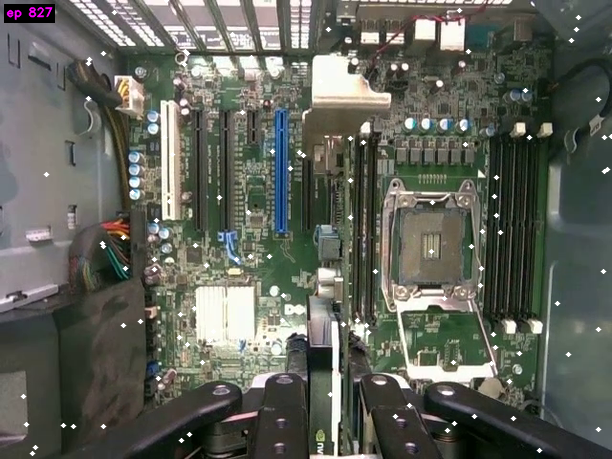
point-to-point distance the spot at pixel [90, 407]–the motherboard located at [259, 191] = 17.2cm
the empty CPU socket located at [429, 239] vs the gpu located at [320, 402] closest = the gpu
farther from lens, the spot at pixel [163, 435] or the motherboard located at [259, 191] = the motherboard located at [259, 191]
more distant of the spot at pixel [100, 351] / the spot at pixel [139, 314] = the spot at pixel [139, 314]
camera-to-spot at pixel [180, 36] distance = 25.4cm
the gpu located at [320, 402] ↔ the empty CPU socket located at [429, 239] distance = 19.4cm
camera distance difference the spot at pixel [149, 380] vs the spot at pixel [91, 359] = 8.7cm
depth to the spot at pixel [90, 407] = 20.0cm
